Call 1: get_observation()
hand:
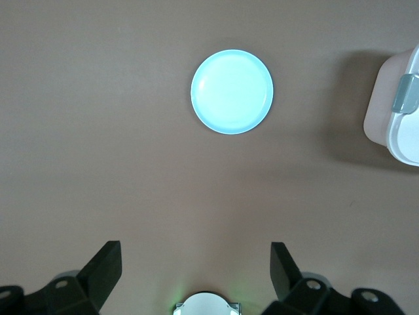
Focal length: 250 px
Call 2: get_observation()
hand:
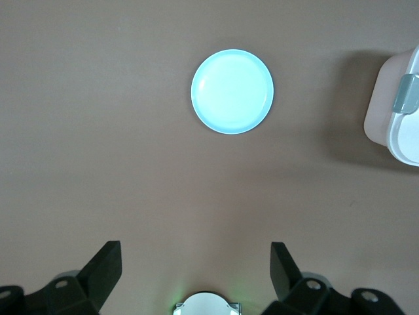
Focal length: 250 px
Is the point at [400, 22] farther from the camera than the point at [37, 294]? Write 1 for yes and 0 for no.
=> 1
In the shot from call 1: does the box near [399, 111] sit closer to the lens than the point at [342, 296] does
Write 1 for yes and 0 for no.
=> 0
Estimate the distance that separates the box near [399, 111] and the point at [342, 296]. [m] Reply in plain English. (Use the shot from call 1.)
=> That's roughly 0.450 m.
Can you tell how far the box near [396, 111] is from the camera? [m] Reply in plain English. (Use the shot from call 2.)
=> Maybe 0.441 m.
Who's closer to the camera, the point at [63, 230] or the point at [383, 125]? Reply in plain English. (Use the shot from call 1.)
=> The point at [383, 125], I think.
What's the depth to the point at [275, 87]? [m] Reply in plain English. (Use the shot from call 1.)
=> Somewhere near 0.584 m.
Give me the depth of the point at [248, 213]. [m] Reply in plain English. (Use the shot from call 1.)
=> That's 0.660 m.
